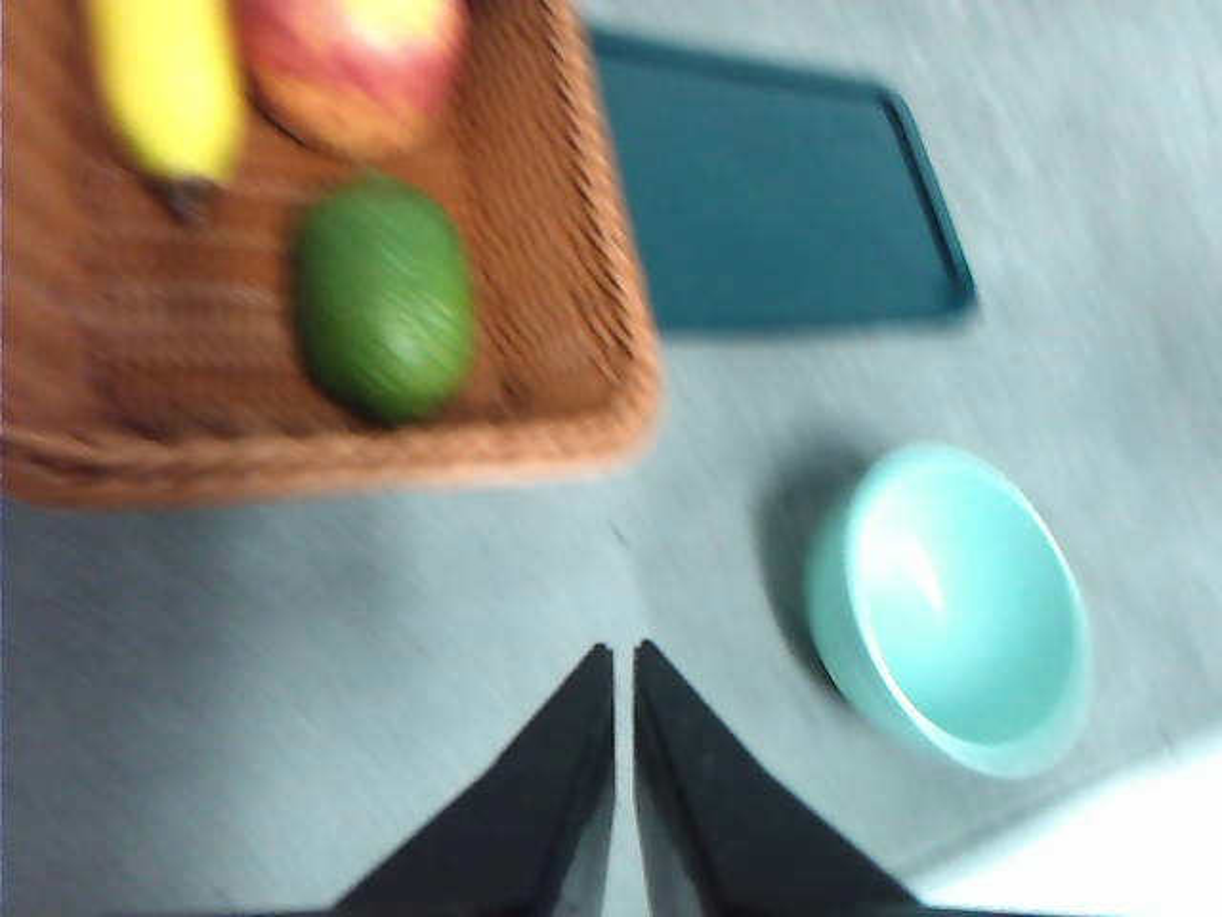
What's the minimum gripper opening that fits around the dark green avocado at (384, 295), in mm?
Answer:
55 mm
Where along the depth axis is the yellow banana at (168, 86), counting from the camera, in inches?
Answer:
10.1 in
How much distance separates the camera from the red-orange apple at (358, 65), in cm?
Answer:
27.5 cm
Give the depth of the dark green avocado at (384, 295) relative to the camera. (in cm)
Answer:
25.5 cm
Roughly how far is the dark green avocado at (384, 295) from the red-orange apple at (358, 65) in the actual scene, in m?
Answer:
0.079 m
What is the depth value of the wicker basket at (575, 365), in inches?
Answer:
11.9 in
